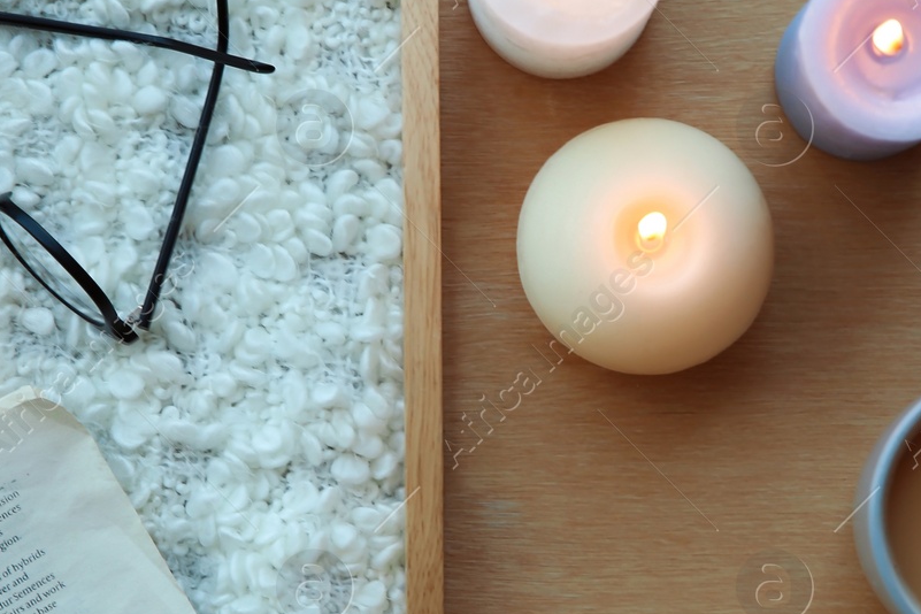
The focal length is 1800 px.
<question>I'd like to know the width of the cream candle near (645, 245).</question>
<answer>74 mm</answer>
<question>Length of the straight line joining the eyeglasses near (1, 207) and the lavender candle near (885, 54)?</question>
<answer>275 mm</answer>
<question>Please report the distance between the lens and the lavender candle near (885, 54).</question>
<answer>520 mm</answer>
